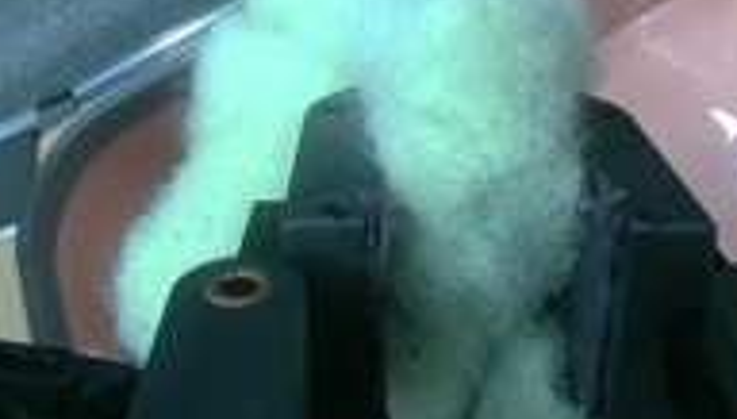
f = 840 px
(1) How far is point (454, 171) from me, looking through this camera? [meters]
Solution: 0.081 m.
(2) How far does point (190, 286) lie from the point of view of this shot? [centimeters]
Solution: 7.0 cm.
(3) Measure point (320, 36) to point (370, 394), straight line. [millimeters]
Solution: 38 mm.
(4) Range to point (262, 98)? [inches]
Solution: 3.6 in.
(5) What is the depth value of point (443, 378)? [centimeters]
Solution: 8.6 cm.
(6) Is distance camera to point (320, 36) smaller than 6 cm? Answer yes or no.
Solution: No.
